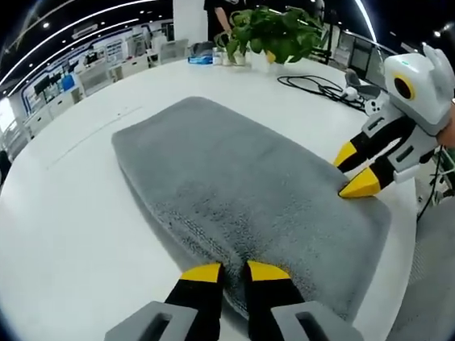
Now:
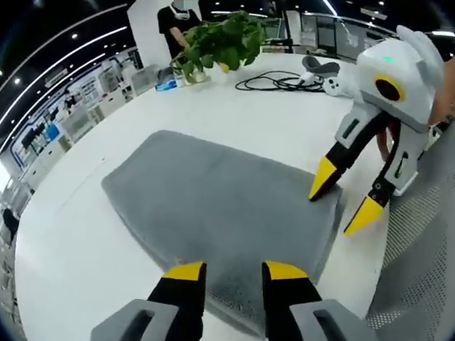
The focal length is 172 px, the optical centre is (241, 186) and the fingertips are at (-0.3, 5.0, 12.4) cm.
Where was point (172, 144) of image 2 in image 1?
[203, 112]
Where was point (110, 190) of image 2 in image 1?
[119, 146]
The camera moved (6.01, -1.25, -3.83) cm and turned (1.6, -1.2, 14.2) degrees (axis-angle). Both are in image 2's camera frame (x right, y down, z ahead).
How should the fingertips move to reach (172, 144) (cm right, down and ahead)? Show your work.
In image 1: (203, 112)
Lens distortion: too large to triangulate
Depth by eye ~ 28.9 cm
Right of the camera ~ -12.6 cm
Down from the camera ~ -7.6 cm
From the fingertips = (right, down, depth) - fingertips = (-12.6, -7.6, 28.9) - (-0.3, 5.0, 12.4) = (-12.3, -12.6, 16.5) cm
Would closing now pinch that exact spot? no
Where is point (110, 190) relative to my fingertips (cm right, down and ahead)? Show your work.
In image 1: (119, 146)
Lens distortion: too large to triangulate
Depth by eye ~ 23.3 cm
Right of the camera ~ -22.7 cm
Down from the camera ~ 0.8 cm
From the fingertips = (right, down, depth) - fingertips = (-22.7, 0.8, 23.3) - (-0.3, 5.0, 12.4) = (-22.4, -4.2, 10.9) cm
Would closing now pinch that exact spot? no
